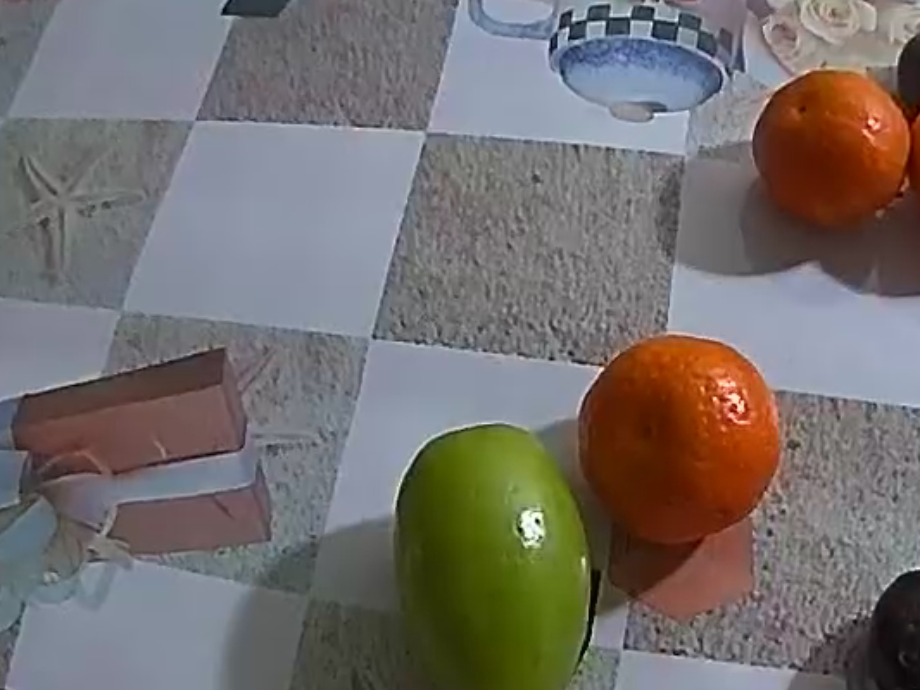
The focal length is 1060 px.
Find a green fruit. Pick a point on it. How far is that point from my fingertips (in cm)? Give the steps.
Where the fingertips would meet: pixel (436, 673), depth ~ 13.1 cm
Green fruit: pixel (491, 549), depth ~ 18.4 cm
Ahead = object depth - fingertip depth = 18.4 - 13.1 = 5.3 cm
Right of the fingertips ~ 0.9 cm
Down from the fingertips ~ -0.8 cm
Distance = sqrt(ahead**2 + right**2 + down**2) = sqrt(5.3**2 + 0.9**2 + (-0.8)**2) = 5.4 cm
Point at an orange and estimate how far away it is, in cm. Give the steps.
Position in the image: (682, 447)
Edges: (626, 351), (733, 522)
Size in the image = sqrt((733 - 626)**2 + (522 - 351)**2) = 202 px
Actual size ~ 3.8 cm
Distance = focal length * actual size / size in the image = 1060 * 3.8 / 202 = 19.9 cm
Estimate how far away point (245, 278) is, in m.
0.255
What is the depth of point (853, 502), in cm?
21.0
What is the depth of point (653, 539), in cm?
19.8
